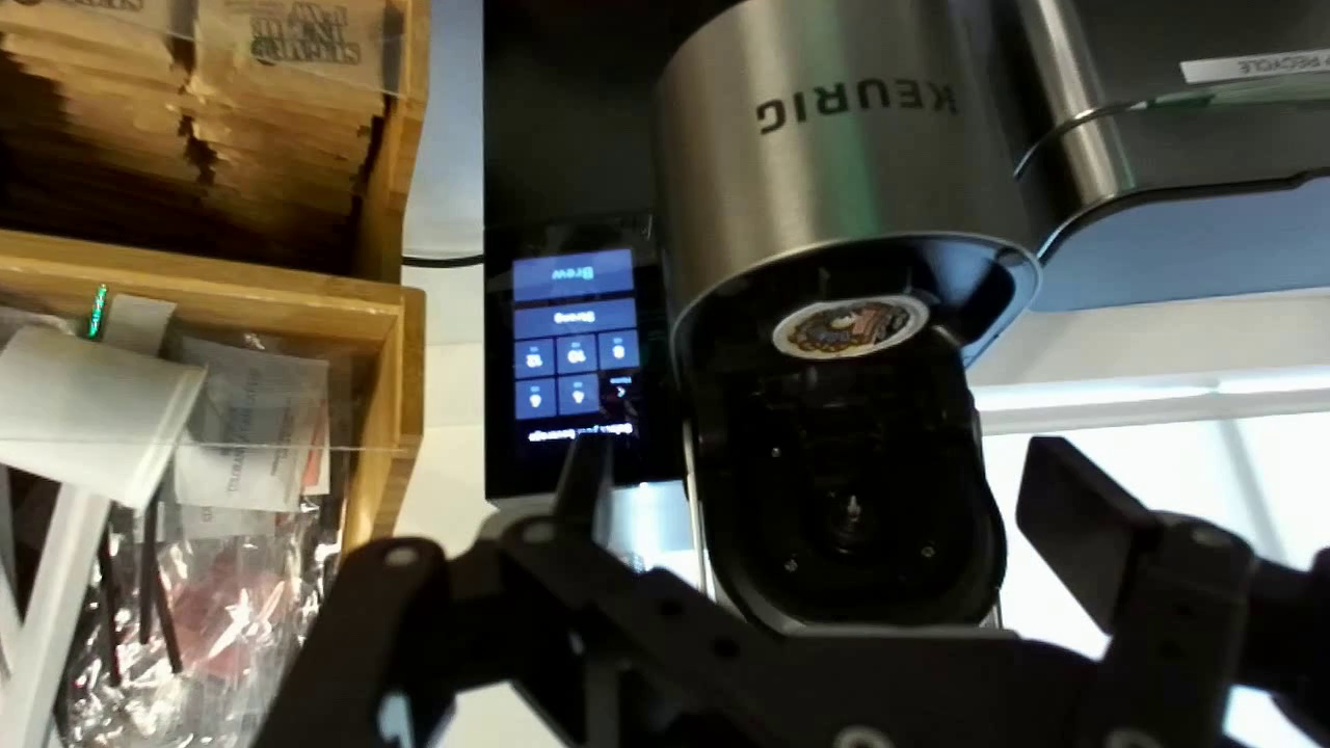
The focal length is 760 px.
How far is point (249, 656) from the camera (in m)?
0.300
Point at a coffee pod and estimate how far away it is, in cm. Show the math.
Pixel: (850, 326)
Endpoints: (771, 337), (928, 320)
Size in pixels = sqrt((928 - 771)^2 + (337 - 320)^2) = 158 px
True size: about 5.2 cm
Distance = focal length * true size / size in pixels = 760 * 5.2 / 158 = 25.0 cm
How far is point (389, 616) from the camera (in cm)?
9.4
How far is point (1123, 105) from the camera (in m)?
0.364
